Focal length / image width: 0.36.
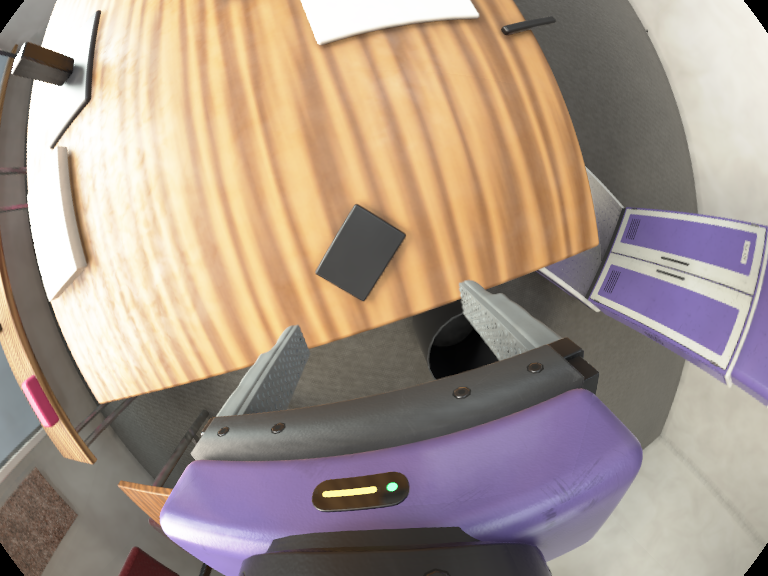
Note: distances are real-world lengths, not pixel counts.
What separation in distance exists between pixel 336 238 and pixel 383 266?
0.072m

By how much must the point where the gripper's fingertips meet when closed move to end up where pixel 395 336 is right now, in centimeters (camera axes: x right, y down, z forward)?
(5.3, 19.5, 104.4)

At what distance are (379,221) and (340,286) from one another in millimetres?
101

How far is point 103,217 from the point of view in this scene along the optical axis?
320 mm

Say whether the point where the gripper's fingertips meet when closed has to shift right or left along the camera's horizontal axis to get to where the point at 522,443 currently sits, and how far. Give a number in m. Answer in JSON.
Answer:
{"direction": "right", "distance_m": 0.028}

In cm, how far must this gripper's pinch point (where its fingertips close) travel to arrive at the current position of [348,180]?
23.2

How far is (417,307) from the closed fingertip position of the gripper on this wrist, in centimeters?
21.6

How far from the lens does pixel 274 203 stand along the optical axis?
1.133 ft

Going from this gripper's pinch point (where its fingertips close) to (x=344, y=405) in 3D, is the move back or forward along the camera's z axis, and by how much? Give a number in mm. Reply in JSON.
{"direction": "back", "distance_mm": 113}

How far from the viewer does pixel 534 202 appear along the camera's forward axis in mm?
362

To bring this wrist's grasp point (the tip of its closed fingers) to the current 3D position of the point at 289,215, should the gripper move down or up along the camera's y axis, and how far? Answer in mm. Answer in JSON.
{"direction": "up", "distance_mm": 120}

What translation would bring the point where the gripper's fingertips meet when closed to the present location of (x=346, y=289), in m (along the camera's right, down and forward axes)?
(-0.049, -0.020, 0.189)

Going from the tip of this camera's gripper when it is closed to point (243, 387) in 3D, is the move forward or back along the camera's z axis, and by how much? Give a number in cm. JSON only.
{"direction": "back", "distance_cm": 7.1}

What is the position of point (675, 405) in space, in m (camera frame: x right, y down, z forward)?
(3.234, 1.304, 1.637)

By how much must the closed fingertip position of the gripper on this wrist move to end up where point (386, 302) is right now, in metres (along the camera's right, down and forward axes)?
(0.005, -0.001, 0.206)

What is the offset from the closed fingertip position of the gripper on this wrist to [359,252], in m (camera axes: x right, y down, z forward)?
(-0.030, -0.068, 0.177)

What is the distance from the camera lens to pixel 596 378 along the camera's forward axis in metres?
0.064

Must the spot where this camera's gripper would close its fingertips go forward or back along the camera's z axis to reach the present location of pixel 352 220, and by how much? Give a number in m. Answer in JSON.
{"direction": "forward", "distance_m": 0.166}

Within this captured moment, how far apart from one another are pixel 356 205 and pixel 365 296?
0.402ft

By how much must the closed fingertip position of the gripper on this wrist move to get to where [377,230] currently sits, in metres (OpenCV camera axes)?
(-0.007, -0.096, 0.171)
